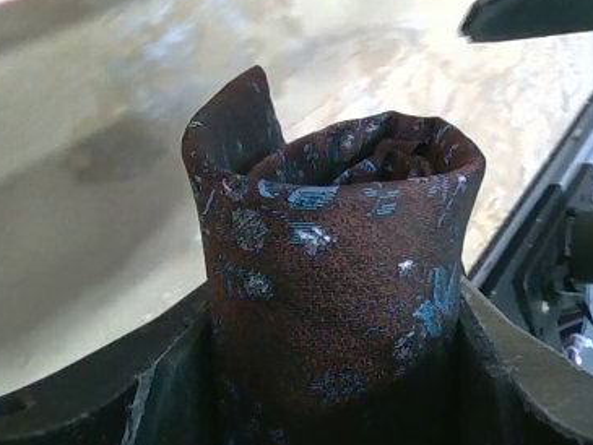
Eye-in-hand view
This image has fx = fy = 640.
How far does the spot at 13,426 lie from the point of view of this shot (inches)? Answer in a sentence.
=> Seen from the camera, the spot at 13,426 lies at a depth of 2.6 inches.
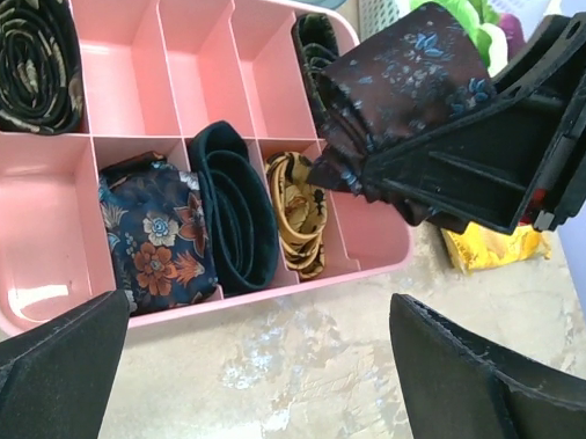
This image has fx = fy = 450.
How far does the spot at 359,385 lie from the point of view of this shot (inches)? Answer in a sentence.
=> Seen from the camera, the spot at 359,385 lies at a depth of 16.3 inches.
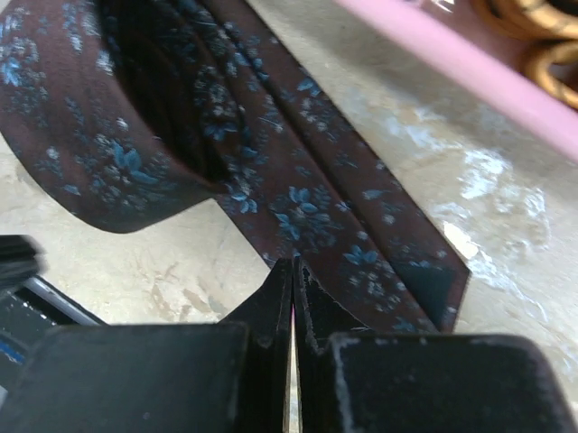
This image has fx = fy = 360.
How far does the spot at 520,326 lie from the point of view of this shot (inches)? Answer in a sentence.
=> Seen from the camera, the spot at 520,326 lies at a depth of 6.1 inches.
